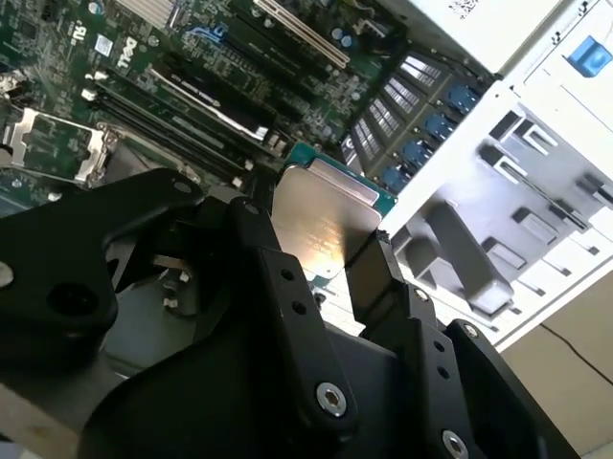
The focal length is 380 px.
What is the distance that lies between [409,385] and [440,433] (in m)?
0.014

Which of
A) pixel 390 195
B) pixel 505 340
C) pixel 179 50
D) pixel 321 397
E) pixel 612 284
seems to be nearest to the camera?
pixel 321 397

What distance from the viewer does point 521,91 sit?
190 mm

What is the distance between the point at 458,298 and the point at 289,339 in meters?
0.474

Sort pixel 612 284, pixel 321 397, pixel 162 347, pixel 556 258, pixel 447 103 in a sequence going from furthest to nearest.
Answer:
pixel 612 284
pixel 556 258
pixel 162 347
pixel 447 103
pixel 321 397

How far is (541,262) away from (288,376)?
50.0 cm

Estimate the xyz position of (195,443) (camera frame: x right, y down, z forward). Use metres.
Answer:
(-0.016, 0.032, 0.055)

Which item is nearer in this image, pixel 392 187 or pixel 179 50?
pixel 392 187

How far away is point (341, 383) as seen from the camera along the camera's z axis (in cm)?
6.6

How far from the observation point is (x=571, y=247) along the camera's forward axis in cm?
45.4

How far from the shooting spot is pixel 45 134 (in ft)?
1.145

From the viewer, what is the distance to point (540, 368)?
187.4cm

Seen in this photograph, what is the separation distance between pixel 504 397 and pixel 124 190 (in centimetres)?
10.8

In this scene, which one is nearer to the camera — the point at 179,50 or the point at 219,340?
the point at 219,340

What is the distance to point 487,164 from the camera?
15.32 inches

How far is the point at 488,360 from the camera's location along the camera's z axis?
101 millimetres

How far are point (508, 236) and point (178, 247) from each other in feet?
1.403

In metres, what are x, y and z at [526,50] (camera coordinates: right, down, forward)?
(0.106, -0.086, 0.180)

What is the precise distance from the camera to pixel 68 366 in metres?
0.060

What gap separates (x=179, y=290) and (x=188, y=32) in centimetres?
26.0

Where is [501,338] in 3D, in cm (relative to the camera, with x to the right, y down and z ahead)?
(27.9, 15.8, 53.6)

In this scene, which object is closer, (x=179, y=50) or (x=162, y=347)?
(x=179, y=50)

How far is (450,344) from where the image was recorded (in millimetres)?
96
